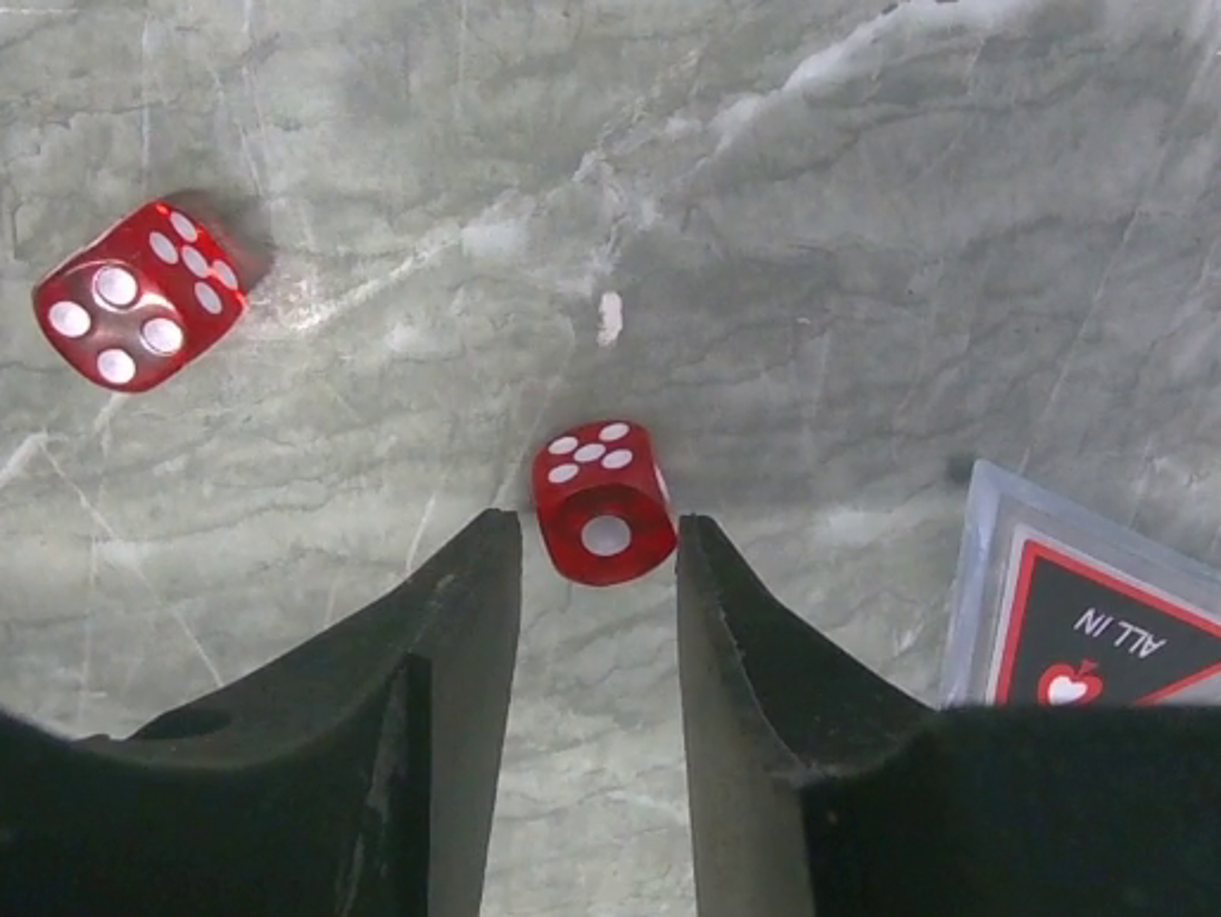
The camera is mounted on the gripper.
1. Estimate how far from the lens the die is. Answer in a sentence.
Its depth is about 14 centimeters.
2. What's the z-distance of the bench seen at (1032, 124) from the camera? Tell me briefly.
Somewhere near 14 centimeters.
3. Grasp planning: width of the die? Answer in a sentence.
It's about 2 centimeters across.
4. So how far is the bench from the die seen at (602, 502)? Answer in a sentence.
It's about 8 centimeters.
